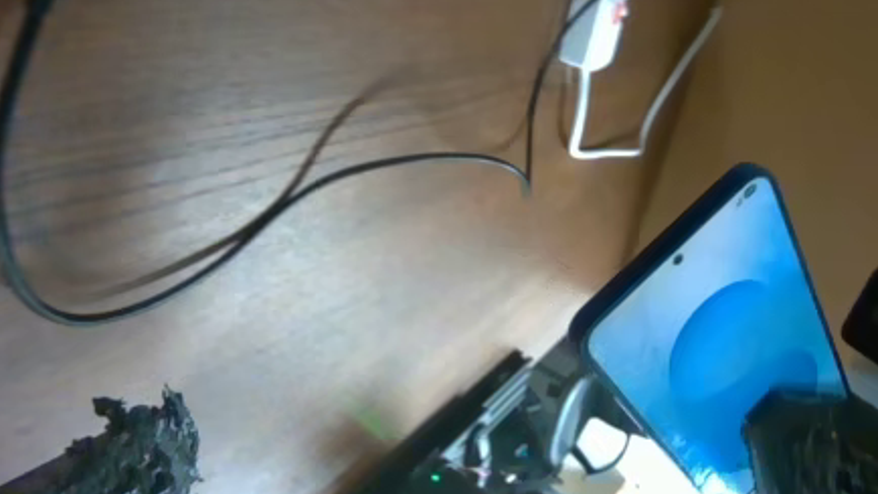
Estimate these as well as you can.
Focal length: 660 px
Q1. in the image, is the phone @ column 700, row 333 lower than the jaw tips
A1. no

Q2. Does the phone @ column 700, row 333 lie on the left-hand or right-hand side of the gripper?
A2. right

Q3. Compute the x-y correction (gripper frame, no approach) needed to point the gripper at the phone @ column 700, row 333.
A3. right 0.060 meters, down 0.049 meters

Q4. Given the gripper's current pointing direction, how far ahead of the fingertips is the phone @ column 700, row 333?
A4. 0.098 meters

